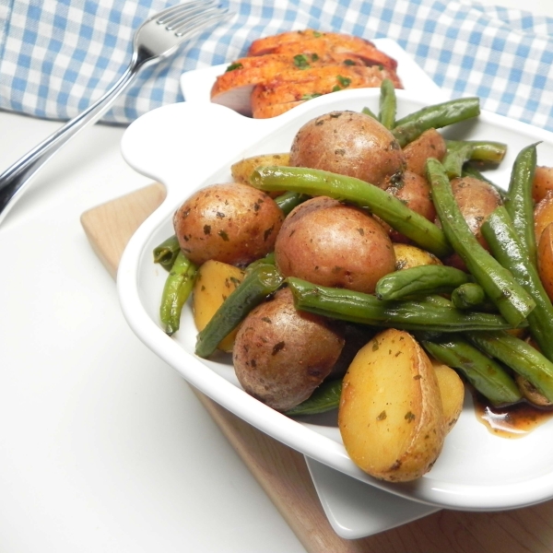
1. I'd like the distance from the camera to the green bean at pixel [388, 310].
roughly 31.0 centimeters
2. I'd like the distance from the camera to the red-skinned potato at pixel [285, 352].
roughly 30.5 centimeters
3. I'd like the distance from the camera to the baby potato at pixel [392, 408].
roughly 28.9 centimeters
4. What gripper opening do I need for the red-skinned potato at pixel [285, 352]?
roughly 3.3 centimeters
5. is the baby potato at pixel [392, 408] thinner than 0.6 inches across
no
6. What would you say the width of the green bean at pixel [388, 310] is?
roughly 0.8 centimeters
